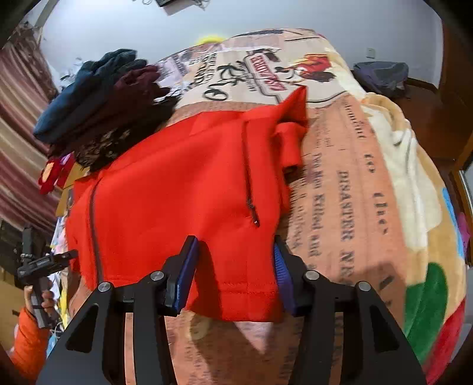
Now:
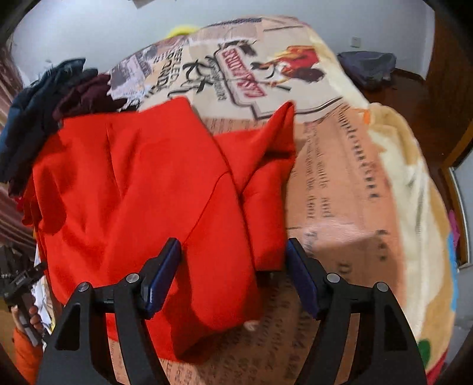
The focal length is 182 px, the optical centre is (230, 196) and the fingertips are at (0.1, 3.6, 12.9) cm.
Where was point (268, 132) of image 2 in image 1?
[285, 106]
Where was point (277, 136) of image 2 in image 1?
[292, 108]
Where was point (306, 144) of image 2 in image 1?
[316, 121]
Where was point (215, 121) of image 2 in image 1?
[247, 104]
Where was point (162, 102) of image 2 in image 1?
[201, 92]
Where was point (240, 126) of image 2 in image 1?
[264, 105]
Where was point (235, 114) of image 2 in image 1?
[263, 101]
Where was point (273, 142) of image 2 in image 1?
[288, 112]
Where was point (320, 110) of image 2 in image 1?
[328, 100]
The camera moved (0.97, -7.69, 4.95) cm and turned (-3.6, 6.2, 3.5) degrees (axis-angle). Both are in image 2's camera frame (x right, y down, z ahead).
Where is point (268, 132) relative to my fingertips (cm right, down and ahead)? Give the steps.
In image 1: (285, 106)
Lens distortion: too large to triangulate
Depth by eye: about 14.5 cm
Right of the camera: about 3.2 cm
Down from the camera: about -5.4 cm
Offset = (right, down, depth) - fingertips = (3.2, -5.4, 14.5) - (0.1, 3.6, 12.9) = (3.1, -9.0, 1.6) cm
If I closed now, would that point be between the fingertips? no
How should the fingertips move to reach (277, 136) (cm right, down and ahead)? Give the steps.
In image 1: (292, 108)
Lens distortion: too large to triangulate
Depth by eye: about 15.2 cm
Right of the camera: about 4.2 cm
Down from the camera: about -5.3 cm
Offset = (right, down, depth) - fingertips = (4.2, -5.3, 15.2) - (0.1, 3.6, 12.9) = (4.1, -8.9, 2.3) cm
If I closed now, would that point be between the fingertips? no
